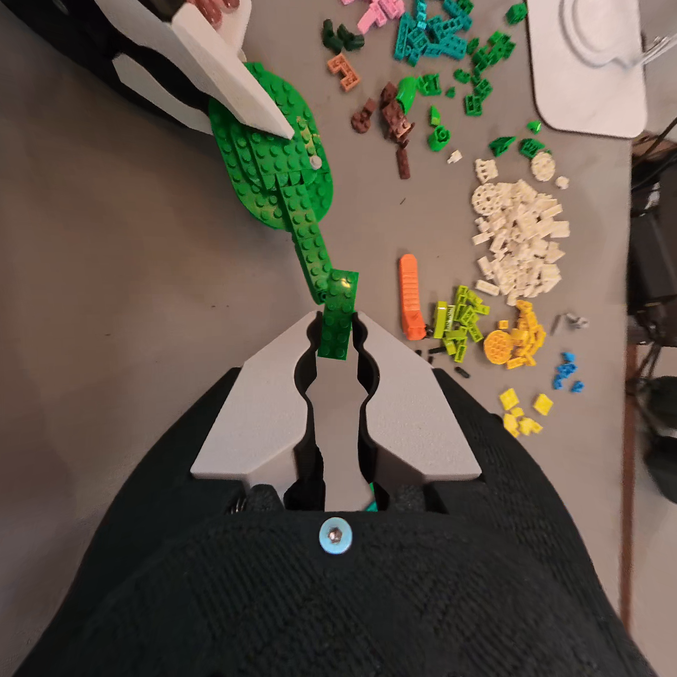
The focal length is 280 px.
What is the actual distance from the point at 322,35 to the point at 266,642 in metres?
0.340

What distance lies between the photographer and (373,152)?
24.2cm

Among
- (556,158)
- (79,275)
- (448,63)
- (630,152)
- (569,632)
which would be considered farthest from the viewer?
(630,152)

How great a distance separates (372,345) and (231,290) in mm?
142

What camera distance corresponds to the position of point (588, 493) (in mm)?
309

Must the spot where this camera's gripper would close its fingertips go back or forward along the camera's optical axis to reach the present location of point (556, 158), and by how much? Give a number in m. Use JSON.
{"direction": "forward", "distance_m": 0.146}

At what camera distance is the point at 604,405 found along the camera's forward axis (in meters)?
0.317

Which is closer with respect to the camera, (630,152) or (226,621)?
(226,621)

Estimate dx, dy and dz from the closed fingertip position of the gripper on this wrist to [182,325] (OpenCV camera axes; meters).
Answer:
(-0.109, 0.004, 0.046)

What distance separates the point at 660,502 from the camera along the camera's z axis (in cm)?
34.3

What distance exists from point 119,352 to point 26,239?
85 mm

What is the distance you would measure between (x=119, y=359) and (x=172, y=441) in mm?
157

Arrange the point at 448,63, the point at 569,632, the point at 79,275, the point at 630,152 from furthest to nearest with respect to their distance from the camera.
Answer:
the point at 630,152 → the point at 448,63 → the point at 79,275 → the point at 569,632

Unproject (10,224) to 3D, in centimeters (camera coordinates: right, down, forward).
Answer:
(-20.0, -7.0, 17.3)

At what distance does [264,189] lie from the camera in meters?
0.166

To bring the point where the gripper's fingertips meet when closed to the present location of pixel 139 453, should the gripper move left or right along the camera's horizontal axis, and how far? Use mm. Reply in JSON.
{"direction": "left", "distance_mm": 133}

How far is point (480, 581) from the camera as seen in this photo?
0.045 metres

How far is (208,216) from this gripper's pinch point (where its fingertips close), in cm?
13.0

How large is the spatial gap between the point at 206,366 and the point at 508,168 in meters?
0.333

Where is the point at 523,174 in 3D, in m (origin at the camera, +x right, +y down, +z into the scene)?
(0.186, -0.165, 0.286)

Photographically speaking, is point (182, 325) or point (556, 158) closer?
point (182, 325)

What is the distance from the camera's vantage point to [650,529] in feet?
1.106

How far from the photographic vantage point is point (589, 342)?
0.311 metres

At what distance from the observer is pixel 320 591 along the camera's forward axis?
4.4cm

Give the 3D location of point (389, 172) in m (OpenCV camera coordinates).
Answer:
(0.044, -0.143, 0.245)

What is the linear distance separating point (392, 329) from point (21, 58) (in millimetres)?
301

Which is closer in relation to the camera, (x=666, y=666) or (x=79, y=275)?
(x=79, y=275)
